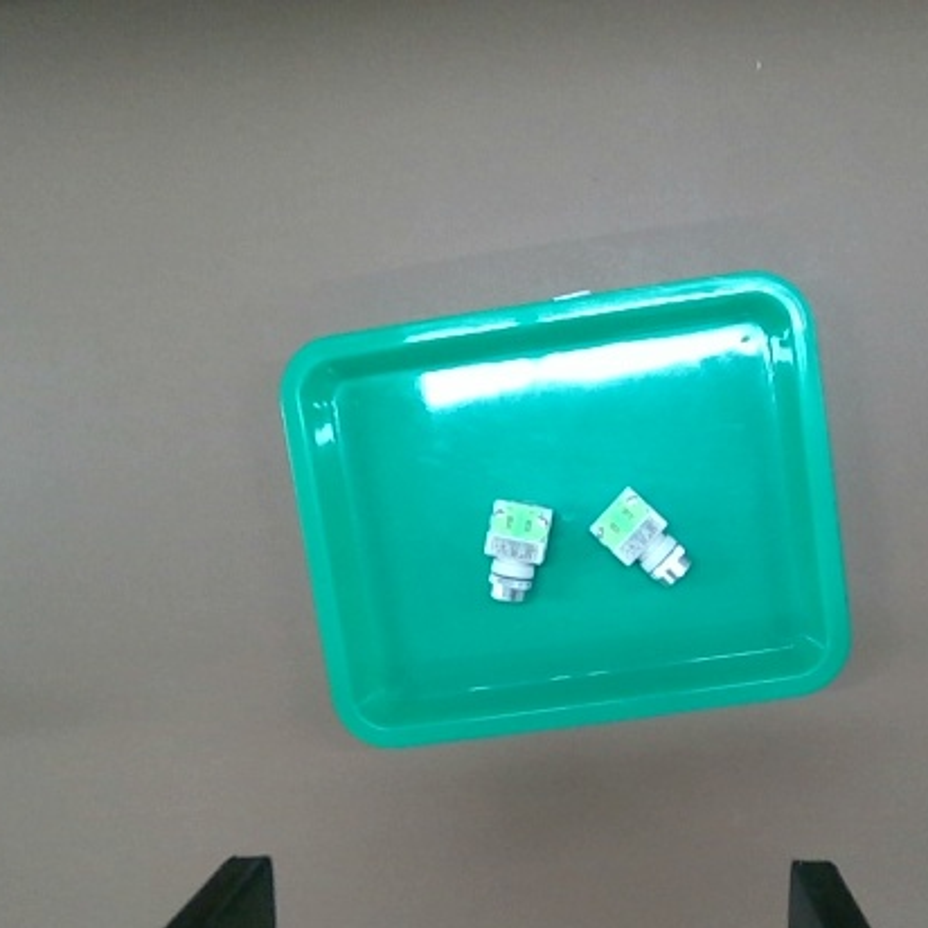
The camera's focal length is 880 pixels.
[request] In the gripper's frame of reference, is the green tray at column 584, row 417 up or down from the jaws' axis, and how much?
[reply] 112 mm up.
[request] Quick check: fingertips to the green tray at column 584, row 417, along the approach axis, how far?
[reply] 414 mm.
